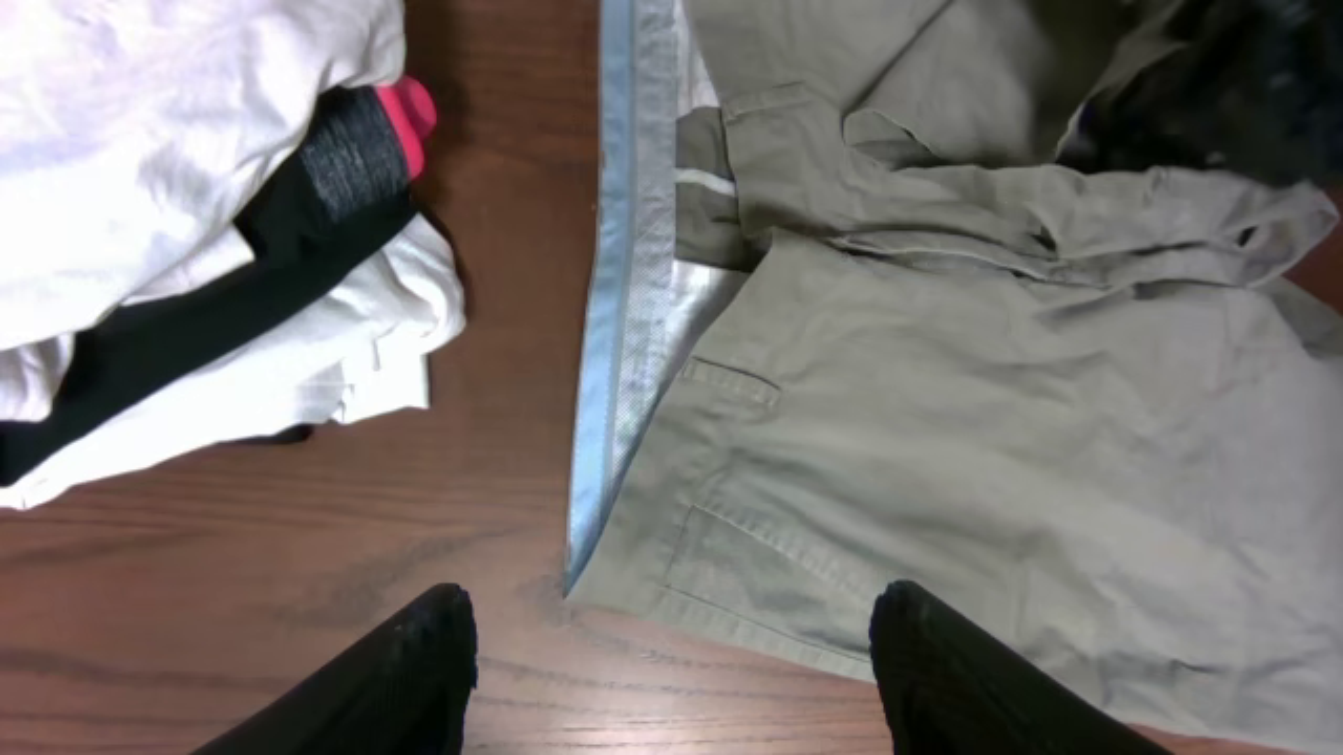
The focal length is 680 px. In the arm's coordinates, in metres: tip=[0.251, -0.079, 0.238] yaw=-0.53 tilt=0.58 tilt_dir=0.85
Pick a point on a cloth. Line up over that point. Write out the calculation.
Cloth: pixel (332, 368)
Spot straight below the gripper: (612, 501)
Error right in the picture ≈ -0.125 m
Error up in the picture ≈ 0.060 m
Picture right, in the arm's axes = (cos(yaw), sin(yaw)) = (cos(-0.53), sin(-0.53)) = (0.863, -0.506)
Picture up, in the arm's axes = (-sin(yaw), cos(yaw)) = (0.506, 0.863)
Move = error right × picture right + error up × picture up = -0.125 × (0.863, -0.506) + 0.060 × (0.506, 0.863) = (-0.078, 0.115) m
Target = tip + move = (0.251, -0.079) + (-0.078, 0.115) = (0.173, 0.036) m
Distance to move = √((-0.078)² + 0.115²) = 0.139 m
Already lined up (within 0.02 m)? 0.139 ≥ 0.02, so no
